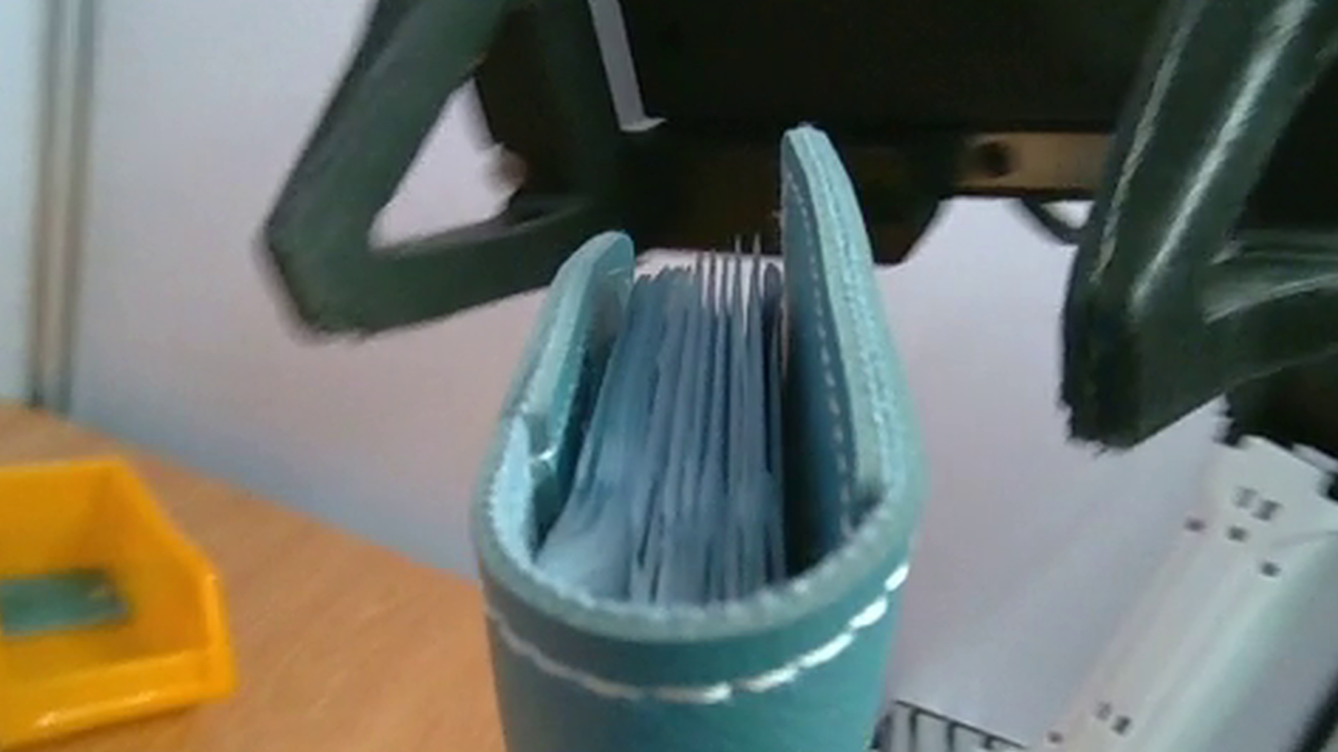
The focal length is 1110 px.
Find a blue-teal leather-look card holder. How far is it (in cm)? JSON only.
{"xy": [697, 504], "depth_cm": 5.7}
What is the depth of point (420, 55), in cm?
13.9
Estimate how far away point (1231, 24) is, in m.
0.089
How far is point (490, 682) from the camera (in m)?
0.724
